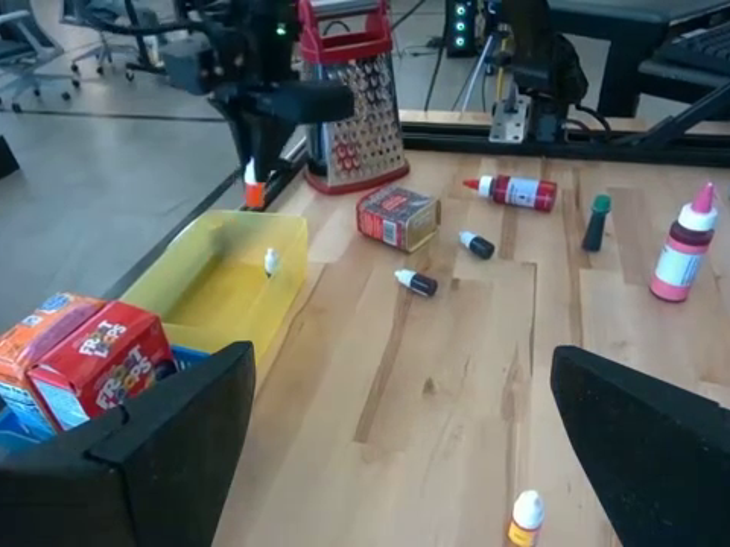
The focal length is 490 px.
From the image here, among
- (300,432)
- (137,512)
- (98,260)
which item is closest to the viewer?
(137,512)

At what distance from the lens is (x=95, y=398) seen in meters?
0.28

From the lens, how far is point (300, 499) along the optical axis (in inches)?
12.80

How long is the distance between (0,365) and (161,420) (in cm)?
28.0

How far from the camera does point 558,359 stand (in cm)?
10.6

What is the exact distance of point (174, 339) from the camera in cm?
38.6

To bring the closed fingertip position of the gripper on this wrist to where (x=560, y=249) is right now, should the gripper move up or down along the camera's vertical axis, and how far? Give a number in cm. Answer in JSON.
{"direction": "up", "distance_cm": 4.3}

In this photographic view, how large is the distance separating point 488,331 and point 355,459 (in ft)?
0.50

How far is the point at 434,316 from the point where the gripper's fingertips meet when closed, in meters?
0.32

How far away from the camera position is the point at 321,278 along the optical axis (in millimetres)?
480

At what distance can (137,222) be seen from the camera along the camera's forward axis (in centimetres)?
199.1

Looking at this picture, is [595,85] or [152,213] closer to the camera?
[595,85]

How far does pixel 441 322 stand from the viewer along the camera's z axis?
1.388 ft

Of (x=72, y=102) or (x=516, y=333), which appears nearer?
(x=516, y=333)

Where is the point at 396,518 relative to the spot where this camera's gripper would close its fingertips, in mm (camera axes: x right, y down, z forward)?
(11, 135, 200)

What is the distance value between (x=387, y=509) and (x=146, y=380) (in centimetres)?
17.5

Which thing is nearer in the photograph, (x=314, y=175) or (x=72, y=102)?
(x=314, y=175)

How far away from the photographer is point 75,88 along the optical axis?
321.3cm

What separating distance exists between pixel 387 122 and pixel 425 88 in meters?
1.76

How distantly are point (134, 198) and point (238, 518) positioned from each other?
6.874 ft

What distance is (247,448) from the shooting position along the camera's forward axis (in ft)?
1.16

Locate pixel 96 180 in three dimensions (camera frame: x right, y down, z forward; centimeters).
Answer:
(-125.8, -43.8, 228.4)

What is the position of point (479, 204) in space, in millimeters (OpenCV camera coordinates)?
(125, -75, 539)

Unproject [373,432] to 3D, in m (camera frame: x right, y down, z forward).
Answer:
(0.006, 0.115, 0.355)

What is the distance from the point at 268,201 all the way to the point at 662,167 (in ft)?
1.49

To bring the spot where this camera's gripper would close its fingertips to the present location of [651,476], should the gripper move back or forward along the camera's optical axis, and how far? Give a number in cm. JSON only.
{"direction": "back", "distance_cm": 3.3}

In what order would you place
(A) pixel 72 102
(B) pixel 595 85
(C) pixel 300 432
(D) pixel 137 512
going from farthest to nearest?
(A) pixel 72 102, (B) pixel 595 85, (C) pixel 300 432, (D) pixel 137 512
